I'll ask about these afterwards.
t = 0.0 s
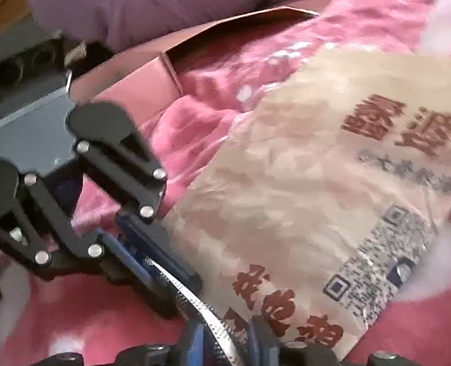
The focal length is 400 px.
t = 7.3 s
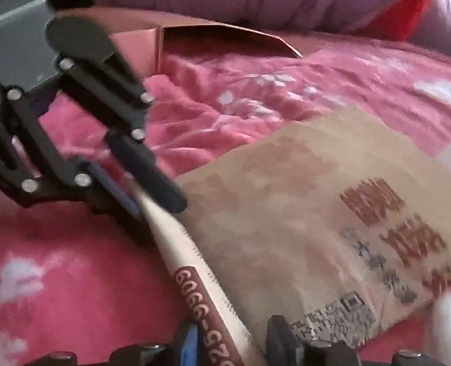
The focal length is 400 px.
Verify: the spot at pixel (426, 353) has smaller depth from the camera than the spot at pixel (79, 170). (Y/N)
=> Y
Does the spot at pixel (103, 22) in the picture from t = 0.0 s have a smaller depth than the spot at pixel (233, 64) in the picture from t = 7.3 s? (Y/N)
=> N
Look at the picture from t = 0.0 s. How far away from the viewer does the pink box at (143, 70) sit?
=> approximately 44.1 cm
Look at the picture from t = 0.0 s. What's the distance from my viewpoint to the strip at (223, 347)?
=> approximately 13.9 cm
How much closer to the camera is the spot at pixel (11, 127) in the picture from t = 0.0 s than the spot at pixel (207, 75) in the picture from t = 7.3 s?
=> 21.3 cm
